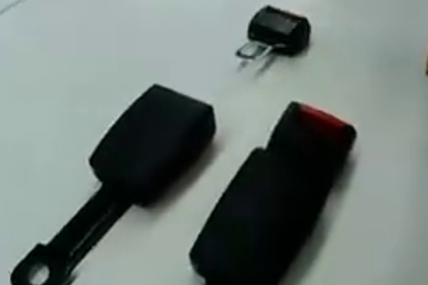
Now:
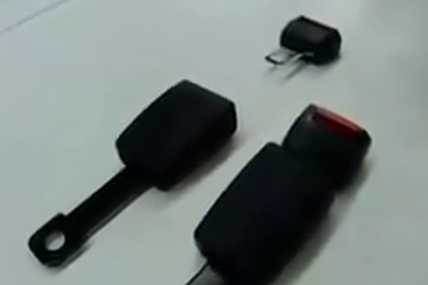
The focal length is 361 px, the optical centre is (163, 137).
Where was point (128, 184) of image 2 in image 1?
[107, 204]
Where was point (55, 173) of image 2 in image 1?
[26, 198]
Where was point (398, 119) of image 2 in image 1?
[377, 108]
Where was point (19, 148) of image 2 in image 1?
out of view
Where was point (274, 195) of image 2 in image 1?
[268, 206]
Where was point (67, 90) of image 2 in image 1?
[28, 104]
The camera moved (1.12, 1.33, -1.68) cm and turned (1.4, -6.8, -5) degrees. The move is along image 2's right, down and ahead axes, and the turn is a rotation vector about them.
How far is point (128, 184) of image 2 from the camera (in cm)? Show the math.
Same point in image 1: (107, 204)
Lens distortion: small
Corrected for the turn = (107, 204) rotated by (-1.4, 6.8, 5) degrees = (144, 209)
Parallax in y = 209 - 184 = 25 px
Pixels from centre = 209 - 137 = 72 px
Depth = (focal length * move down - pixels from centre * move ahead) / parallax = (361 * 1.33 - 72 * (-1.68)) / 25 = (480.13 - (-120.96)) / 25 = 601.09 / 25 = 24.0 cm
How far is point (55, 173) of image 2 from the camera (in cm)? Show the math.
Same point in image 1: (26, 198)
Lens distortion: too large to triangulate
Depth ~ 25.3 cm
